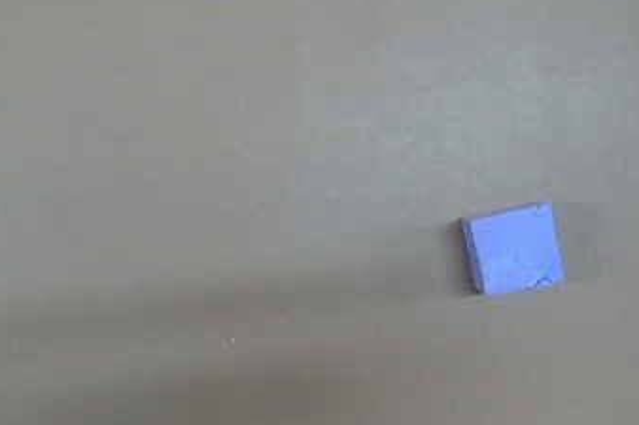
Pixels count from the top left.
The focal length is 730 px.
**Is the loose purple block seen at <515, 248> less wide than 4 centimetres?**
No

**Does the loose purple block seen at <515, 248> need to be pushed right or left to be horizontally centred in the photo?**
Left

